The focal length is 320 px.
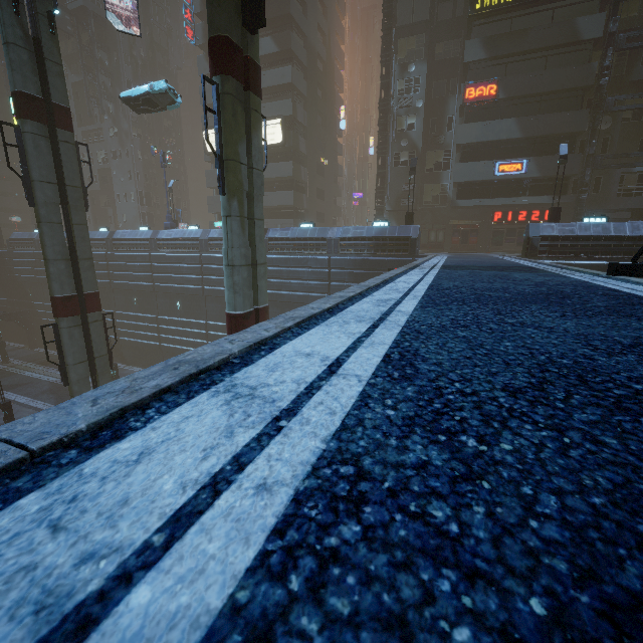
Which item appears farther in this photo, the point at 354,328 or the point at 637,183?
the point at 637,183

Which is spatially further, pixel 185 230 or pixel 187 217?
pixel 187 217

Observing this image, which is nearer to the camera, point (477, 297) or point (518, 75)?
point (477, 297)

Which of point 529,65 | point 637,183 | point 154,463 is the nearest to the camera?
point 154,463

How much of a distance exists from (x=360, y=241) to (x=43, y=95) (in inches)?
716

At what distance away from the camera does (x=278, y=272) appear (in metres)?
25.5

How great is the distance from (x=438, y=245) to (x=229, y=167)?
86.6ft

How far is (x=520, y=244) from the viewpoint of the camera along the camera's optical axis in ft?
98.5

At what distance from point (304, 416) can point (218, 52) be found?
43.1ft

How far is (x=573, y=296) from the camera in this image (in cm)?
428

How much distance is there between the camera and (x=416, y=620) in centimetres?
58

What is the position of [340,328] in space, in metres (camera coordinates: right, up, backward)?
(0.15, -0.05, -2.62)

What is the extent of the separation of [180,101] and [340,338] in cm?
2660

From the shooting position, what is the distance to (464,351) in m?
2.06

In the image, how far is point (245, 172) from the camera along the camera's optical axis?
38.5 ft

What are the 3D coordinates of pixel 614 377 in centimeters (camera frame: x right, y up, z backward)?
(151, -29, -166)

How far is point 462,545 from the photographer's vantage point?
72 centimetres

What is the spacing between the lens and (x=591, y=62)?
23.2 metres

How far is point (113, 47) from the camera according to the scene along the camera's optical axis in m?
43.7

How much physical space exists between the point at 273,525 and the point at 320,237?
79.8 feet

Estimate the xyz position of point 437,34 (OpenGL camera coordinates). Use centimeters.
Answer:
(1035, 2558, -2867)

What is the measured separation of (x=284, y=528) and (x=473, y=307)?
330 centimetres

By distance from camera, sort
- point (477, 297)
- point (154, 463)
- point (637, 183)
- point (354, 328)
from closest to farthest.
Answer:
1. point (154, 463)
2. point (354, 328)
3. point (477, 297)
4. point (637, 183)
